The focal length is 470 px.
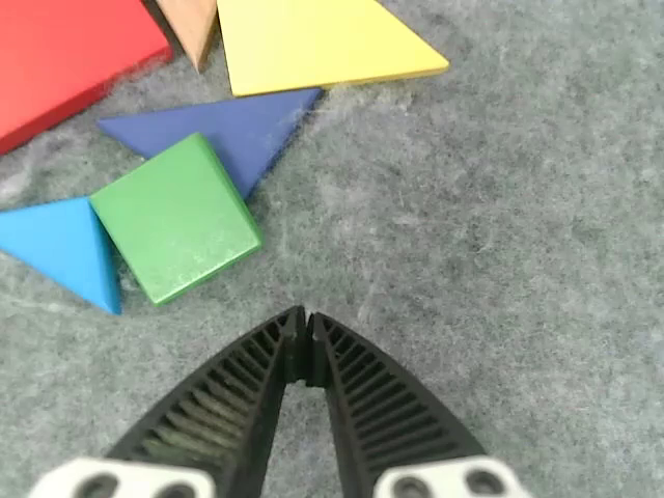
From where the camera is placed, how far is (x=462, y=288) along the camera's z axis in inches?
5.58

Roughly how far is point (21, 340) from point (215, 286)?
5.4 centimetres

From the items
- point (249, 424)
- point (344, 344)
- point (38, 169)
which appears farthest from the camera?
point (38, 169)

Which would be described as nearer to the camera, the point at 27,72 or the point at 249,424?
the point at 249,424

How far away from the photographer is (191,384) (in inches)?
3.77

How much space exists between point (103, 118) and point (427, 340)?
117 mm

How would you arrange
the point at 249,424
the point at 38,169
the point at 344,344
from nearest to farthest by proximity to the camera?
the point at 249,424 < the point at 344,344 < the point at 38,169

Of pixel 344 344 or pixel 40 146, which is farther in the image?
pixel 40 146

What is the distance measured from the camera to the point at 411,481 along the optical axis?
0.240 ft

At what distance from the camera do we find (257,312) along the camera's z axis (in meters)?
0.136

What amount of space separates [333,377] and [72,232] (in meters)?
0.081

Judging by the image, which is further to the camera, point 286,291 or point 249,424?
point 286,291

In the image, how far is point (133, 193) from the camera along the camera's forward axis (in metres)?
0.128

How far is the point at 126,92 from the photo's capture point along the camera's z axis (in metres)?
0.142

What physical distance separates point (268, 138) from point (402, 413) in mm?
89

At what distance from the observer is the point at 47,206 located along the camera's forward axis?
5.03 inches

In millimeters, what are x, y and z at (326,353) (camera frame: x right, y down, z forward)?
(0, 26, 113)

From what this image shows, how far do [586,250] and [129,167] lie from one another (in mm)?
141

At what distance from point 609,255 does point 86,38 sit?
168 millimetres

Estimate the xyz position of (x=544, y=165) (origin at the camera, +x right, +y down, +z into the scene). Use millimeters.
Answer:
(69, -25, 150)

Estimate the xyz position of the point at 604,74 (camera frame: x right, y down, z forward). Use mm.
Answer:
(91, -56, 155)

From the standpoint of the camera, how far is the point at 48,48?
5.26 inches

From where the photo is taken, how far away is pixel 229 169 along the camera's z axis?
0.457 feet
